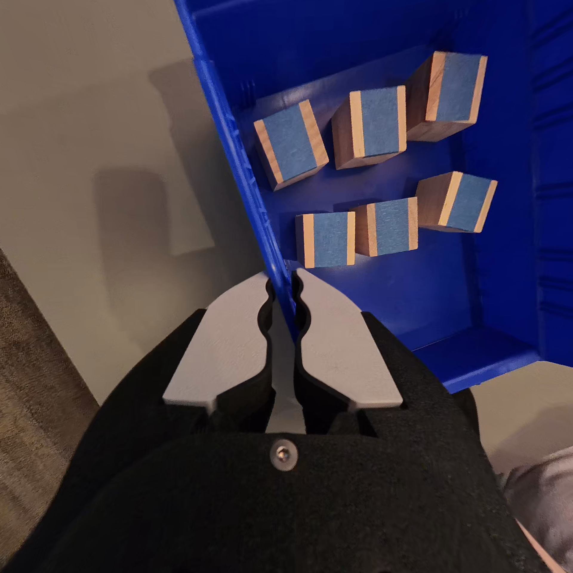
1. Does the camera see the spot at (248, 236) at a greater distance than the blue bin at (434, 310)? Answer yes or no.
No.
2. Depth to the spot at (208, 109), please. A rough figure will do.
18 cm.
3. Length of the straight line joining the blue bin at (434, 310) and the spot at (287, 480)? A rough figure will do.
25 cm.
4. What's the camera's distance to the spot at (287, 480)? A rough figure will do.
5 cm.
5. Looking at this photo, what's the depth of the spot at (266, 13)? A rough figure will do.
12 cm.
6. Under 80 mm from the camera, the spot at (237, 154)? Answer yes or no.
No.
